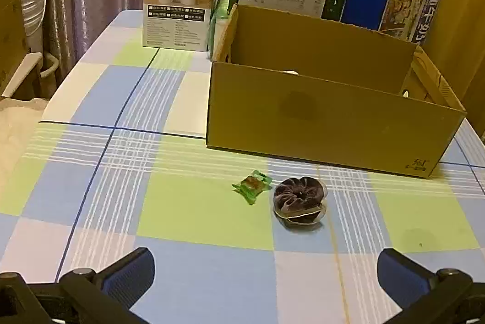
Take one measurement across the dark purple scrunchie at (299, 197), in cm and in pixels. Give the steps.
True size ≈ 5.7 cm
Edge pixels: (299, 177), (299, 226)
Size in the image = 226 - 177 = 49 px
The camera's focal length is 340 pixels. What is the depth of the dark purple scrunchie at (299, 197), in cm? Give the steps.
Distance = focal length * true size / size in the image = 340 * 5.7 / 49 = 39.6 cm
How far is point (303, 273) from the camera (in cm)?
34.5
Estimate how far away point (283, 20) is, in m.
0.533
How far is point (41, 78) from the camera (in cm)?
131.4
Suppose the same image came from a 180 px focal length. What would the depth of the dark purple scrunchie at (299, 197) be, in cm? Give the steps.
Distance = focal length * true size / size in the image = 180 * 5.7 / 49 = 20.9 cm
